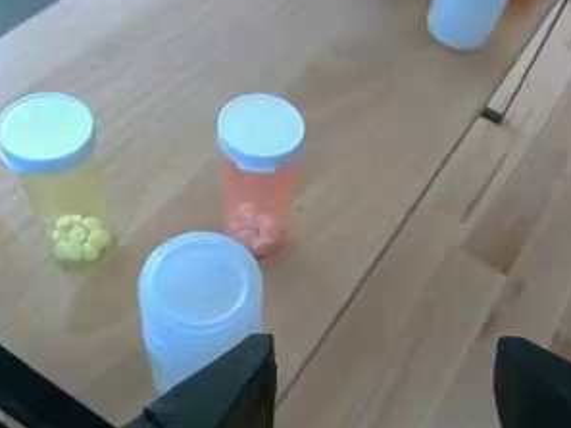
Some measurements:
Not the length, the width: how wide is the white cap seen at (262,127)?

2.5 centimetres

Give me the depth of the white cap seen at (262,127).

18.8 centimetres

